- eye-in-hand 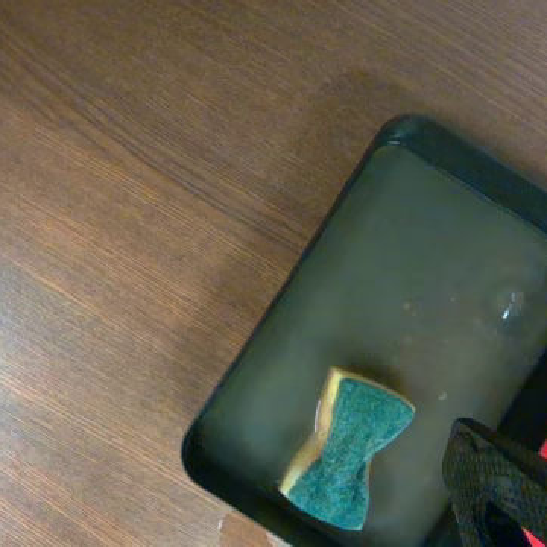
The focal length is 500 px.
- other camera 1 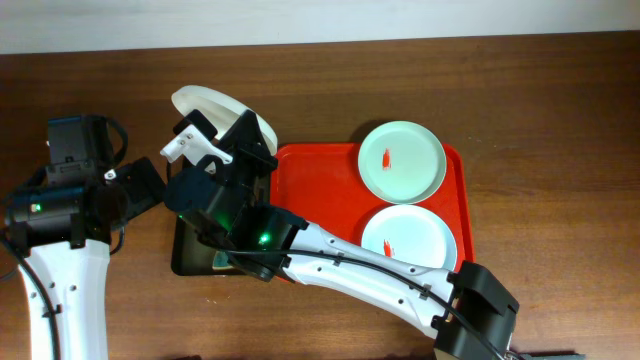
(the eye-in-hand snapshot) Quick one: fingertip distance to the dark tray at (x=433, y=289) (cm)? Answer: 29.2 cm
